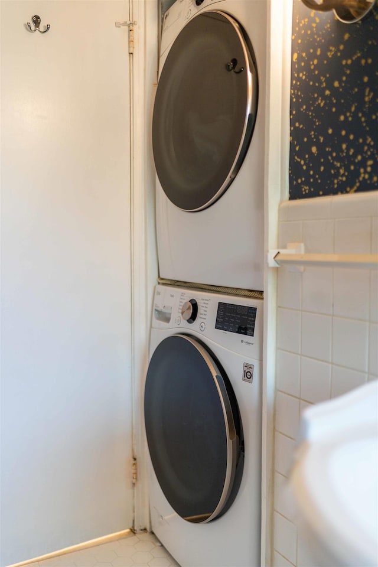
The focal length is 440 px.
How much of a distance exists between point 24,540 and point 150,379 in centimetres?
74

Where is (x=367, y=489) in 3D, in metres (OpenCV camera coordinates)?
(0.25, 0.28, 0.61)

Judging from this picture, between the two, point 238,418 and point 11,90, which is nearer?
point 238,418

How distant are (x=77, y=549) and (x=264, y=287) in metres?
1.29

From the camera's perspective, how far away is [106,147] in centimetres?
166

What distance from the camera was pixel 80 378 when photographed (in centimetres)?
166

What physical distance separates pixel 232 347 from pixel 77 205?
80 cm

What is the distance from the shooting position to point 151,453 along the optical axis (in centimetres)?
160

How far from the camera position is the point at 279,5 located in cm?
104

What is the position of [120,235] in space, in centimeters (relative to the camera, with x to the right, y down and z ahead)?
(-26, -18, 171)

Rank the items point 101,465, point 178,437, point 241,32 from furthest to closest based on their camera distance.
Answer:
point 101,465, point 178,437, point 241,32

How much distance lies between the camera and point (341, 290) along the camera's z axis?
3.04ft

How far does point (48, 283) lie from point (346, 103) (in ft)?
3.72

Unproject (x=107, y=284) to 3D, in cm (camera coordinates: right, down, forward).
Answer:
(-31, 1, 170)

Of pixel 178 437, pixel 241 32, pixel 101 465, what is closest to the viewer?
pixel 241 32

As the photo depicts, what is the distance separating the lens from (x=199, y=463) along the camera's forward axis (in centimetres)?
131

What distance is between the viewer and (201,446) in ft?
4.27

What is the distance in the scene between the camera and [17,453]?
1577 millimetres

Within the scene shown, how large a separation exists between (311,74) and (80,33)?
0.98 m

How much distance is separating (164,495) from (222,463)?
1.55ft

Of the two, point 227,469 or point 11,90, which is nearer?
point 227,469

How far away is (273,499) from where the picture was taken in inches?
43.6

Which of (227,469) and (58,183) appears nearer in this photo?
(227,469)
